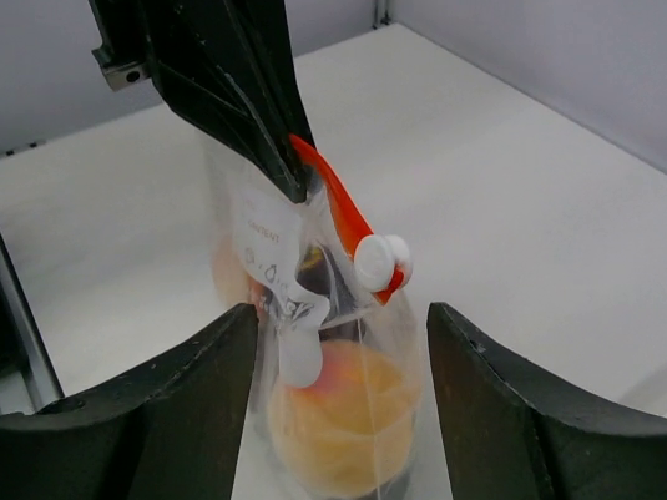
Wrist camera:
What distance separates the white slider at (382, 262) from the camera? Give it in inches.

5

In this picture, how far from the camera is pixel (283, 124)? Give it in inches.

7

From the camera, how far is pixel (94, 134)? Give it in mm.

671

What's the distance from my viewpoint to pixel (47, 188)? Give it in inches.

24

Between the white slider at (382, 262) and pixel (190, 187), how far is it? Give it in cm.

51

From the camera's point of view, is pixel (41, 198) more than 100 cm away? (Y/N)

N.

